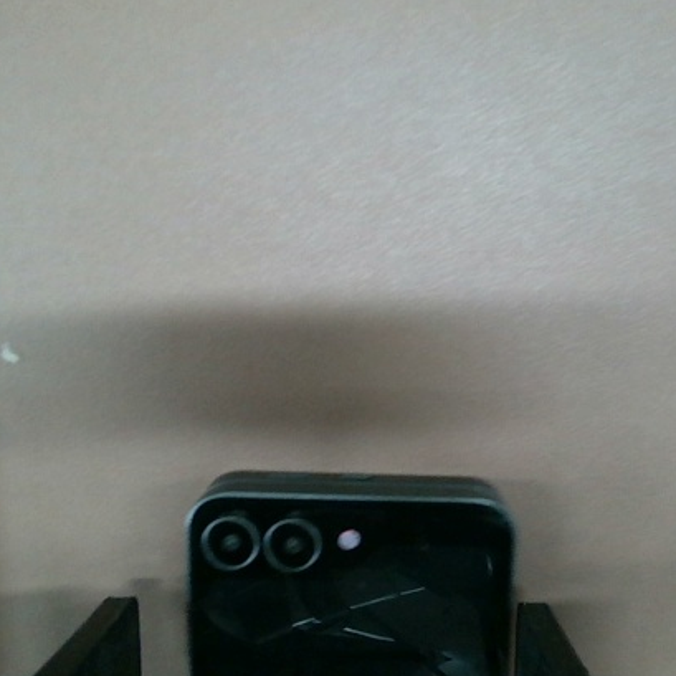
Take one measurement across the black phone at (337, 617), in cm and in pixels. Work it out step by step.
Real size ~ 7.4 cm
Edges: (189, 617), (529, 617)
Size in pixels = 529 - 189 = 340 px
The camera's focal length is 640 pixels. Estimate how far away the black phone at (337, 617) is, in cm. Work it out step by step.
Distance = focal length * real size / size in pixels = 640 * 7.4 / 340 = 13.9 cm
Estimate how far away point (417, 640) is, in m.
0.141
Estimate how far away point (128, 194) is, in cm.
13.9
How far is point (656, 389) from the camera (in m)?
0.146
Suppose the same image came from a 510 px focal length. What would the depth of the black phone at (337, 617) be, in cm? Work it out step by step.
Distance = focal length * real size / size in pixels = 510 * 7.4 / 340 = 11.1 cm
